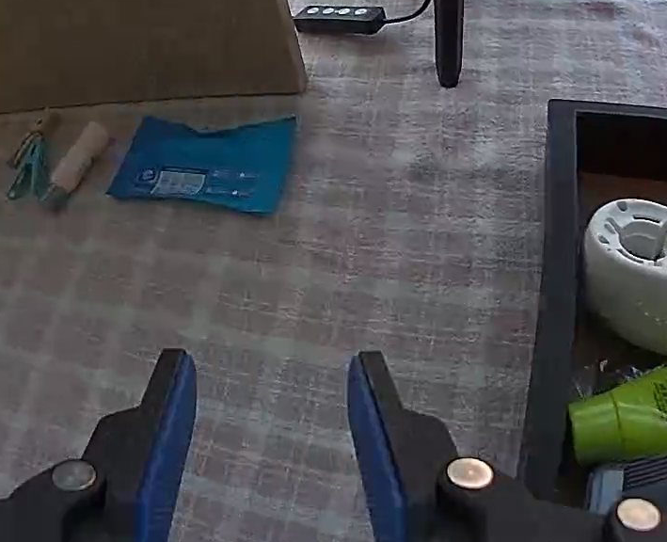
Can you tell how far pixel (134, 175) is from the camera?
Approx. 36.4 cm
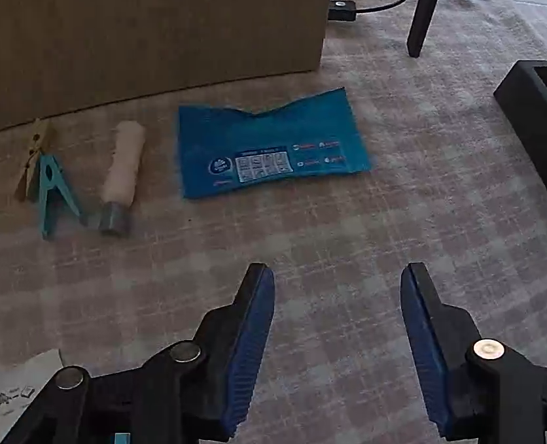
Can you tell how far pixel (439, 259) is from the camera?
Approx. 24.0 cm
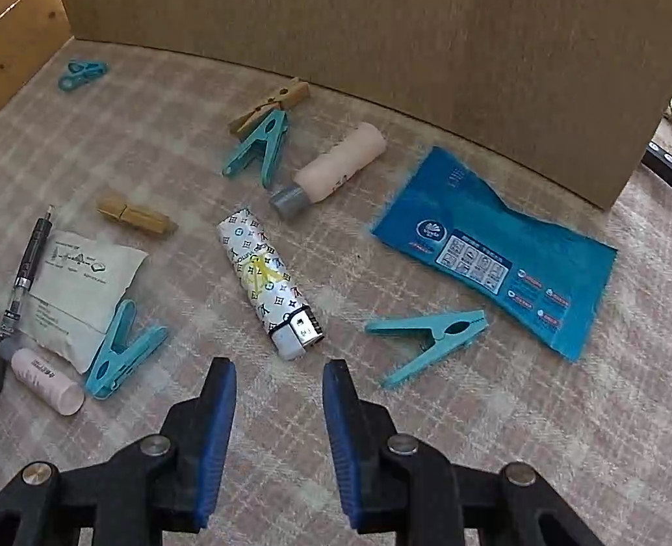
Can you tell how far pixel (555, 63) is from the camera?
Approx. 15.5 cm
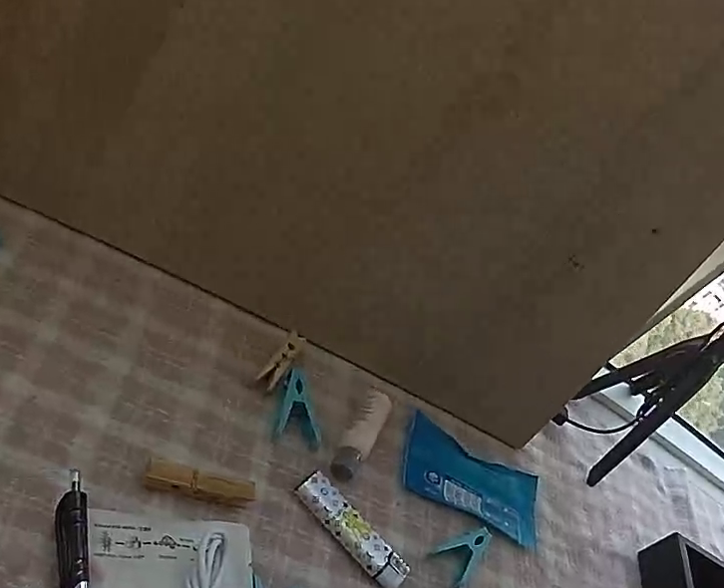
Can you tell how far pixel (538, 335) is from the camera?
Approx. 42.7 cm
